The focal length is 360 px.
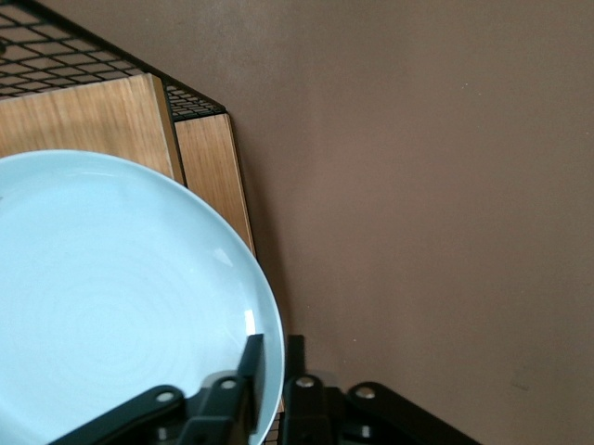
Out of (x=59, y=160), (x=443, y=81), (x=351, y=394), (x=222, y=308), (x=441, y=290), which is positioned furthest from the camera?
(x=441, y=290)

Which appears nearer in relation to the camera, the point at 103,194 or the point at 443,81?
the point at 103,194

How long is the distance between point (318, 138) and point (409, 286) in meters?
0.163

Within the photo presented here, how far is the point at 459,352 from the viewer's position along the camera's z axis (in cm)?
35.2

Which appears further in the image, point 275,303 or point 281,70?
point 281,70

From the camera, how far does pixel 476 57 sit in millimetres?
301

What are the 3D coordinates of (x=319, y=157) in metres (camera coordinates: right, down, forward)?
(0.018, -0.060, 0.321)

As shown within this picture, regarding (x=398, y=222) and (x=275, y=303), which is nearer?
(x=275, y=303)

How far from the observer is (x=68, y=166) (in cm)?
15.1

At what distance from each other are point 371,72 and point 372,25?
0.038 meters

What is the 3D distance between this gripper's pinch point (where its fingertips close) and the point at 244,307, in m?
0.026

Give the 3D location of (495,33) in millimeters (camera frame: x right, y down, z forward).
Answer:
(164, -159, 297)

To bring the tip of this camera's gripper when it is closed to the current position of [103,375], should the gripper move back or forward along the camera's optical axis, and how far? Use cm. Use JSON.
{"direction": "forward", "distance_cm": 2.4}

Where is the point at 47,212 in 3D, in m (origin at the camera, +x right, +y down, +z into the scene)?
(-0.115, -0.005, 0.163)

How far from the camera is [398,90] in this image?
1.011ft

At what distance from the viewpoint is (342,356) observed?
1.169 feet

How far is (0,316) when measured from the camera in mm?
178

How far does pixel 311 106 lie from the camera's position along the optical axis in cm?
31.3

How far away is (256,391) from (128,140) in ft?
0.398

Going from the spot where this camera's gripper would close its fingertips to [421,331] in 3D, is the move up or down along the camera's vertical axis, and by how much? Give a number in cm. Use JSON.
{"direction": "down", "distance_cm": 4.5}

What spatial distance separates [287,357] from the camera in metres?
0.143

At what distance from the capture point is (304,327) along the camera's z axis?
35.2 cm

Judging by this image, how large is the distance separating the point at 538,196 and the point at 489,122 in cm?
8.2

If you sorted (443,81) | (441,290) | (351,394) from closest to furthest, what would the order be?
(351,394)
(443,81)
(441,290)

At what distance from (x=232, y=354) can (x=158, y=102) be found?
0.123 meters

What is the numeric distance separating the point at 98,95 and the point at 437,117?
262 mm

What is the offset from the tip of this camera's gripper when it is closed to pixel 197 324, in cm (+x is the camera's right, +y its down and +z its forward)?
(-3.9, -1.0, 1.3)
